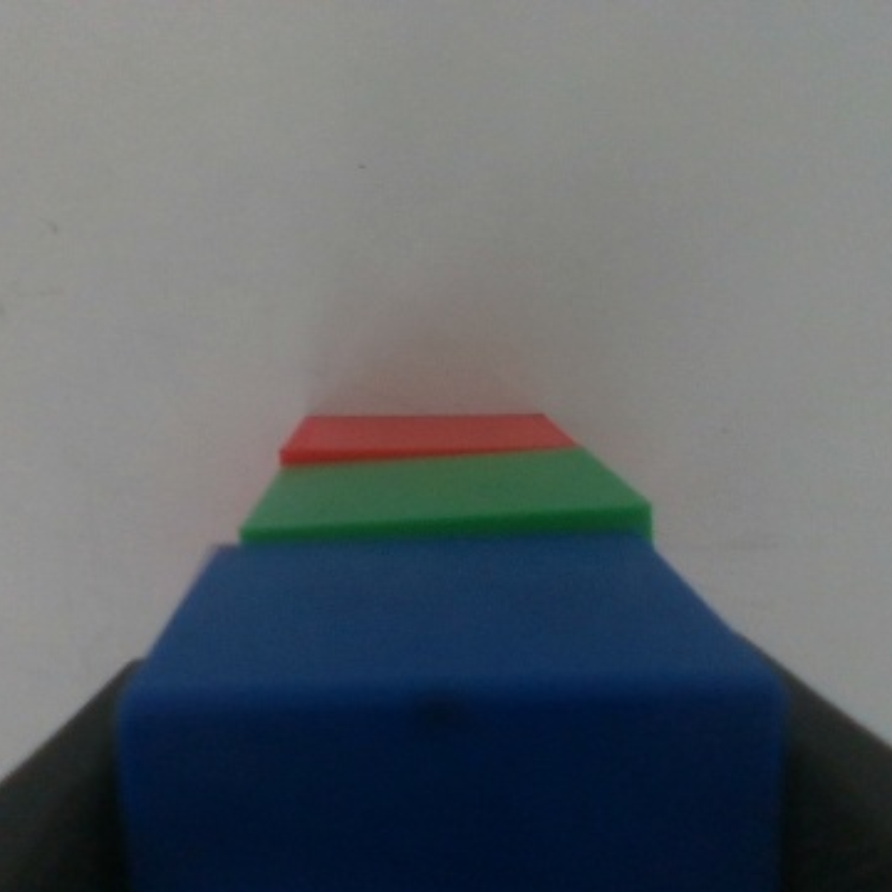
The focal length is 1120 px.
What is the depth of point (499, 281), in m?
0.233
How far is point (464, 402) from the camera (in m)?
0.235
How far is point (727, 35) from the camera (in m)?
0.230
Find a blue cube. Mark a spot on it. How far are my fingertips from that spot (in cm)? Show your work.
Where the fingertips would meet: at (450, 738), depth ≈ 11.9 cm
Blue cube: at (449, 719), depth ≈ 9.3 cm
Forward = object depth - fingertip depth = 9.3 - 11.9 = -2.6 cm
Right of the fingertips ≈ -0.1 cm
Down from the fingertips ≈ -0.8 cm
Total distance = sqrt(forward^2 + right^2 + down^2) = sqrt((-2.6)^2 + (-0.1)^2 + (-0.8)^2) = 2.7 cm
